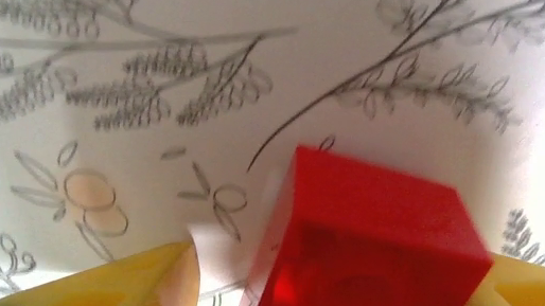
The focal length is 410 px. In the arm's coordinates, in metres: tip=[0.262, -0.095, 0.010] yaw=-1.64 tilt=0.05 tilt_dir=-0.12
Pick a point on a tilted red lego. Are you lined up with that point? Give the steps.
Tilted red lego: pixel (369, 245)
Where the gripper would land: (311, 258)
Gap right in the image ≈ 0.008 m
Gap up in the image ≈ 0.024 m
Image right, in the arm's axes = (cos(yaw), sin(yaw)) = (cos(-1.64), sin(-1.64)) = (-0.069, -0.998)
Image up, in the arm's axes = (-sin(yaw), cos(yaw)) = (0.998, -0.069)
Move = gap right × image right + gap up × image up = 0.008 × (-0.069, -0.998) + 0.024 × (0.998, -0.069) = (0.023, -0.010) m
New position = tip + move = (0.262, -0.095) + (0.023, -0.010) = (0.285, -0.105) m
Length of the move = √(0.023² + (-0.010)²) = 0.025 m
Lined up (within 0.02 m)? 0.025 ≥ 0.02, so no
